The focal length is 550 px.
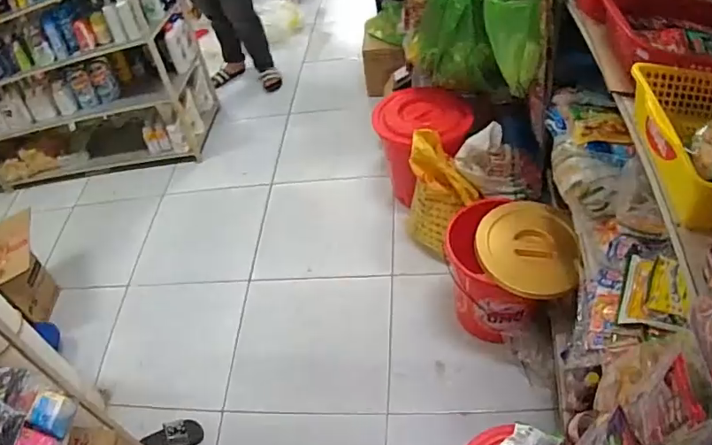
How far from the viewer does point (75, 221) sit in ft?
7.193

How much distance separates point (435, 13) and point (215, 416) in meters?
1.438

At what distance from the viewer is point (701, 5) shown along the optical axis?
938 mm

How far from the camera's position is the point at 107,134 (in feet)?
8.403

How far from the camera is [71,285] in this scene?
193.9 centimetres

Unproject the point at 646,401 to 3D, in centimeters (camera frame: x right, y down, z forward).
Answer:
(33.3, 19.2, 53.4)

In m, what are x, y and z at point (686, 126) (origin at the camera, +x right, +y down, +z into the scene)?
(0.562, -0.182, 0.806)

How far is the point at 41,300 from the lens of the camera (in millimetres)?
1794

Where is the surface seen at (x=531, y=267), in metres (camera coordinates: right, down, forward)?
(0.466, 0.112, 1.397)

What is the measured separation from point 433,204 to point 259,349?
71.9cm

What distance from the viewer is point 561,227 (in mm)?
1503

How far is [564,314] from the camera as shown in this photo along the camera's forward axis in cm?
144.1

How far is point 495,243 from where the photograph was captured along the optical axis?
1.415 m

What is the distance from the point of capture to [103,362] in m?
1.684
